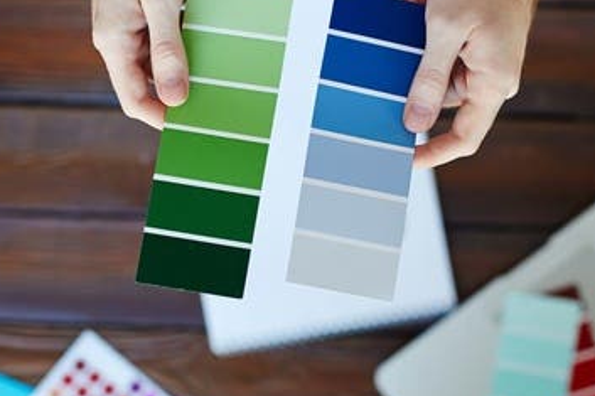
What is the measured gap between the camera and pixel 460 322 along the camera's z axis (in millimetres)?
1314

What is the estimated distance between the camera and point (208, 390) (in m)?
1.31

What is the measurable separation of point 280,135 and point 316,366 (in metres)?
0.47

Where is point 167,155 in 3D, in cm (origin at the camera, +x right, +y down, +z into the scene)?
(-11, -4, 91)

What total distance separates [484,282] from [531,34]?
31 cm

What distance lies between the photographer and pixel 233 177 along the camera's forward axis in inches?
36.0

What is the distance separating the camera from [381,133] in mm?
914

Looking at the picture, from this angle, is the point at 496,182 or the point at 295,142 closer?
the point at 295,142

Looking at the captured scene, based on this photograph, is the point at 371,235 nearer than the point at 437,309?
Yes

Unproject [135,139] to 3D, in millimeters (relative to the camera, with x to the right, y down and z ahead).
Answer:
(-200, -73, 1320)

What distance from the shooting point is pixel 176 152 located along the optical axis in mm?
907

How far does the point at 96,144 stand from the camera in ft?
4.33

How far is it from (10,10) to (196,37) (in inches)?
19.9

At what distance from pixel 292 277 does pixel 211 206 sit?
0.09 meters

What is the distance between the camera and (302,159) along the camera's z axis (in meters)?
0.92

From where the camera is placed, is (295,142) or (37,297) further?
(37,297)

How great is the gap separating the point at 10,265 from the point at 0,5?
1.06 ft

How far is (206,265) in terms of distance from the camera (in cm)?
92

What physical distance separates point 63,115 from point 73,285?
0.21 m

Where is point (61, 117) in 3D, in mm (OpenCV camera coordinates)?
(-294, -101, 1321)

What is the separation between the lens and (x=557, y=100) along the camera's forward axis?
1.33 metres
